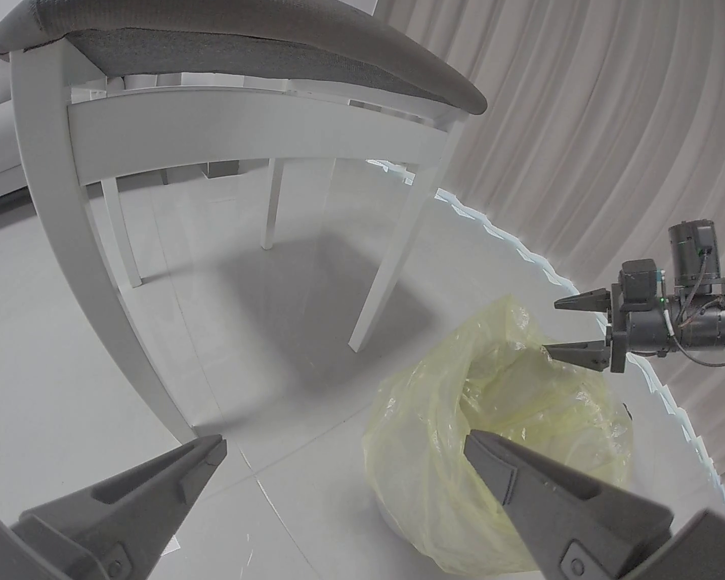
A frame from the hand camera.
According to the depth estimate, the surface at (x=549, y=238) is one hundred nineteen centimetres from the camera.
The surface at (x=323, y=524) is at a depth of twenty-six centimetres.
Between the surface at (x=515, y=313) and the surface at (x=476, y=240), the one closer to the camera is the surface at (x=515, y=313).
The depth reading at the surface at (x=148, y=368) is seventeen centimetres.
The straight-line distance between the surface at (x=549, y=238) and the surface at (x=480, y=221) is thirty-nine centimetres.
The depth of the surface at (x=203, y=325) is forty-four centimetres.
